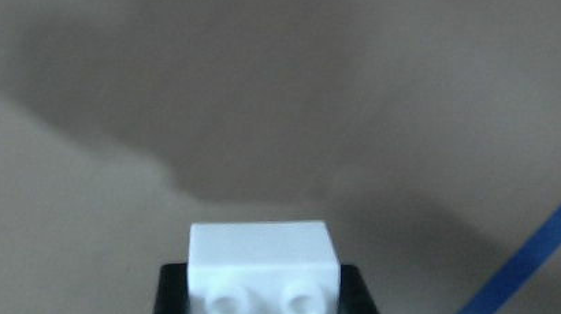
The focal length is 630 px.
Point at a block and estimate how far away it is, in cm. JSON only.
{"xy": [262, 279], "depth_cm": 14.1}
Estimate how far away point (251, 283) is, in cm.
14.1
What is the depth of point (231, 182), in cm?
20.9
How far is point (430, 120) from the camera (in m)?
0.203
